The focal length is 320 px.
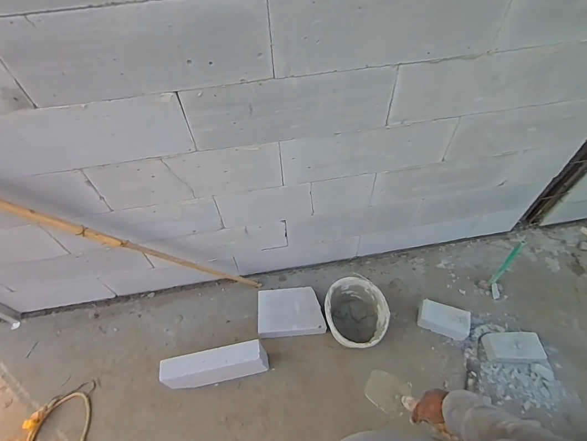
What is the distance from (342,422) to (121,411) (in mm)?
917

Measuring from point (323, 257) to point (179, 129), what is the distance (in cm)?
96.3

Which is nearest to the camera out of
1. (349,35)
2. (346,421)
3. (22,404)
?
(349,35)

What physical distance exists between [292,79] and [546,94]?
87.0 centimetres

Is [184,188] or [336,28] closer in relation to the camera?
[336,28]

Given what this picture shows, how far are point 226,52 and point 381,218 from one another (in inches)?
37.45

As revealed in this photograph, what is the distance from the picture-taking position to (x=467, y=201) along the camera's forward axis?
1430mm

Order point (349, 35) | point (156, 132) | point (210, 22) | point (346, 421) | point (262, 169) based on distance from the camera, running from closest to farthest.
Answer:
point (210, 22)
point (349, 35)
point (156, 132)
point (262, 169)
point (346, 421)

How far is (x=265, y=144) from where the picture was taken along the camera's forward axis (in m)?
1.022

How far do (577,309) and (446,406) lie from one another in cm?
141.0

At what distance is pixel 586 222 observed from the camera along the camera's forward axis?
1785 millimetres

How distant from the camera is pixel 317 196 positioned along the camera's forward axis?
1.257m

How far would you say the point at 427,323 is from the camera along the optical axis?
4.769 feet

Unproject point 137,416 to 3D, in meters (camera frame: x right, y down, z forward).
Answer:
(-0.649, 0.814, 1.317)

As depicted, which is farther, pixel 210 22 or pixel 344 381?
pixel 344 381

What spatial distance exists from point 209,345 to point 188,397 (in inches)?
8.56

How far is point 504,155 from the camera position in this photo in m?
1.248

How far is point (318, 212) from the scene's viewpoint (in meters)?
1.332

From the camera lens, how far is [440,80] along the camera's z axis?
36.80 inches

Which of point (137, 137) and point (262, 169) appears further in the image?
point (262, 169)

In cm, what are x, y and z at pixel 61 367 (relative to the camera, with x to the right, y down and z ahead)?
(-108.8, 68.8, 149.1)

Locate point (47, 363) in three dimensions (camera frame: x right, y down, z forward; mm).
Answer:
(-1165, 679, 1507)

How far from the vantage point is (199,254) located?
1.427 m
